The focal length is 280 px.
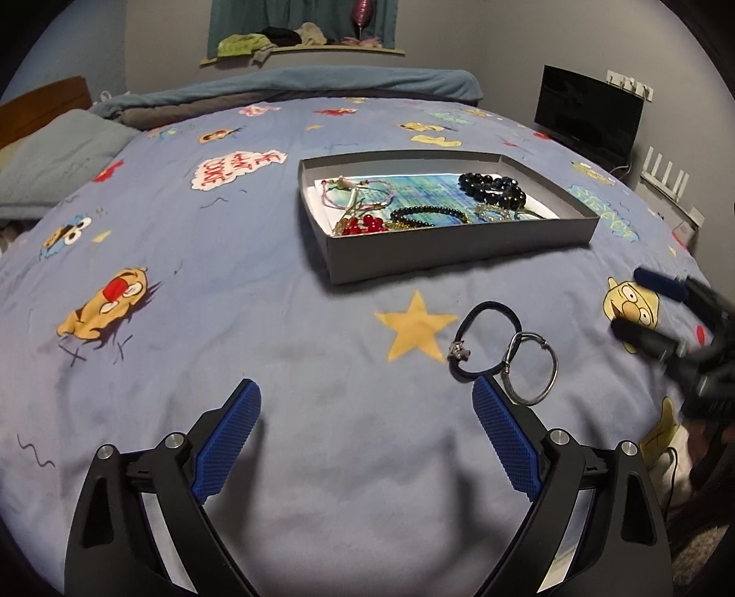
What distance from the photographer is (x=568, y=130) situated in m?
1.099

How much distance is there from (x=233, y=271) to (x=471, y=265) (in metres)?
0.183

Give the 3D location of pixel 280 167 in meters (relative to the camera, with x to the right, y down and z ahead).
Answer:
(-0.122, -0.190, 0.352)

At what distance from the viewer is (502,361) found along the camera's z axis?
16.0 centimetres

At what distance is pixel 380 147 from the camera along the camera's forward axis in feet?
1.377

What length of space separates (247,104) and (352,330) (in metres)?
1.146

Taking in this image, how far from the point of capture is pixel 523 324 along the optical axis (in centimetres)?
17.4

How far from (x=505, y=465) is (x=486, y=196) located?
0.954 ft

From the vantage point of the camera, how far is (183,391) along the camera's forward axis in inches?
4.86

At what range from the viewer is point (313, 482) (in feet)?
0.370

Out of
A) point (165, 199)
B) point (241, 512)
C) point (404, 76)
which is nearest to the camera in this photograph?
point (241, 512)

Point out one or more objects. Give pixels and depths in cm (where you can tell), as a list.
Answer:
- bed [230, 322]: 16.0 cm
- tray [460, 257]: 20.1 cm
- thin silver bangle [533, 368]

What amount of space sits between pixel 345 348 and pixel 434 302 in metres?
0.068

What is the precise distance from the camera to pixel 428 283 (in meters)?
0.192

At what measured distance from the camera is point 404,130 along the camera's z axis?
52.3 centimetres

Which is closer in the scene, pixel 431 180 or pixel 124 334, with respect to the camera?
pixel 124 334

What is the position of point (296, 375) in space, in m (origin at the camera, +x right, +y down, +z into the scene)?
(-0.038, 0.038, 0.144)
